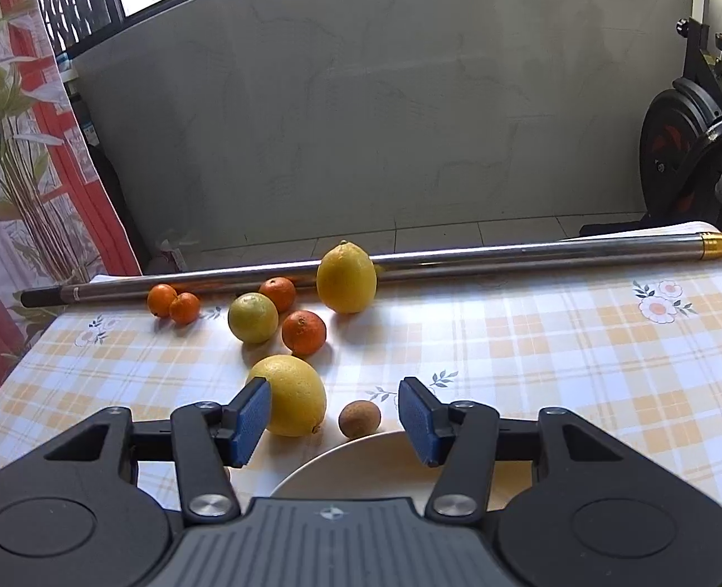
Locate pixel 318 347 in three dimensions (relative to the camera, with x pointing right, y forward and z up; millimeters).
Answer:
(-36, 355, -46)

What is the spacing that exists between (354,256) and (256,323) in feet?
0.35

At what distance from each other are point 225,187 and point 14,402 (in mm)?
1255

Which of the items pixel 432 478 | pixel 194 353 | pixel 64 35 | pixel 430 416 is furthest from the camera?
pixel 64 35

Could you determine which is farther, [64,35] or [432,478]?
[64,35]

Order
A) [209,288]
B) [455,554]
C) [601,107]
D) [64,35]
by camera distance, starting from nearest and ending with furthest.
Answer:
[455,554] < [209,288] < [601,107] < [64,35]

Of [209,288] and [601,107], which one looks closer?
[209,288]

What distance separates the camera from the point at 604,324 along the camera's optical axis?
1.034 feet

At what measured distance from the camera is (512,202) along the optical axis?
1.38 metres

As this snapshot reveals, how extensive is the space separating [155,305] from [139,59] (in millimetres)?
1285

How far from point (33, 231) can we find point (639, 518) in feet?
3.33

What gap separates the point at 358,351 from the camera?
1.165ft

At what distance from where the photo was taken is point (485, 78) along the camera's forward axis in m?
1.14

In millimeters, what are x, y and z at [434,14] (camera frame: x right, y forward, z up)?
(238, 1037, 834)

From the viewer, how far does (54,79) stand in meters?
0.68

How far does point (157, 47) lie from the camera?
1.16m

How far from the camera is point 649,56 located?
96.4 cm

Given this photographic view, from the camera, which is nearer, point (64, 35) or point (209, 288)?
point (209, 288)

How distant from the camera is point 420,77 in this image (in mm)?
1170

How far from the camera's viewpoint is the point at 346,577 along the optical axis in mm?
43

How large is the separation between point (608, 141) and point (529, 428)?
1468 mm

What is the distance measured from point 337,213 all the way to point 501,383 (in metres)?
1.28

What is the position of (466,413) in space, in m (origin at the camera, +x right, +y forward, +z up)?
(0.025, 0.095, -0.029)
